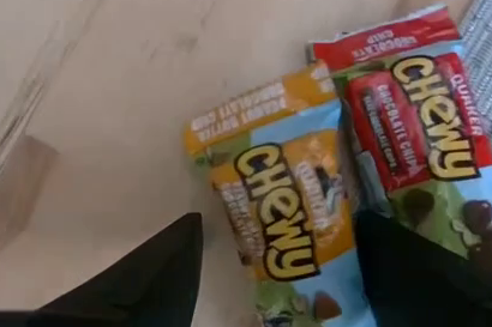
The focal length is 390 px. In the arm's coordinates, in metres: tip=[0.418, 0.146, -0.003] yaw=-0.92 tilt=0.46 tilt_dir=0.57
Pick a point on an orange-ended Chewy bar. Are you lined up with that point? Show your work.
Orange-ended Chewy bar: pixel (279, 225)
Spot straight below the gripper: (280, 226)
Error right in the picture ≈ -0.003 m
Error up in the picture ≈ 0.001 m
Picture right, in the arm's axes = (cos(yaw), sin(yaw)) = (cos(-0.92), sin(-0.92)) = (0.606, -0.796)
Picture up, in the arm's axes = (-sin(yaw), cos(yaw)) = (0.796, 0.606)
Move = error right * picture right + error up * picture up = -0.003 * (0.606, -0.796) + 0.001 * (0.796, 0.606) = (-0.001, 0.003) m
Target = tip + move = (0.418, 0.146) + (-0.001, 0.003) = (0.417, 0.149) m
Length of the move = sqrt((-0.001)^2 + 0.003^2) = 0.003 m
Lined up (within 0.02 m)? 0.003 < 0.02, so yes
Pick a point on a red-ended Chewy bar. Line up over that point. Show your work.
Red-ended Chewy bar: pixel (429, 159)
Spot straight below the gripper: (280, 226)
Error right in the picture ≈ 0.033 m
Error up in the picture ≈ 0.017 m
Picture right, in the arm's axes = (cos(yaw), sin(yaw)) = (cos(-0.92), sin(-0.92)) = (0.606, -0.796)
Picture up, in the arm's axes = (-sin(yaw), cos(yaw)) = (0.796, 0.606)
Move = error right * picture right + error up * picture up = 0.033 * (0.606, -0.796) + 0.017 * (0.796, 0.606) = (0.034, -0.016) m
Target = tip + move = (0.418, 0.146) + (0.034, -0.016) = (0.452, 0.130) m
Length of the move = sqrt(0.034^2 + (-0.016)^2) = 0.038 m
Already lined up (within 0.02 m)? 0.038 >= 0.02, so no
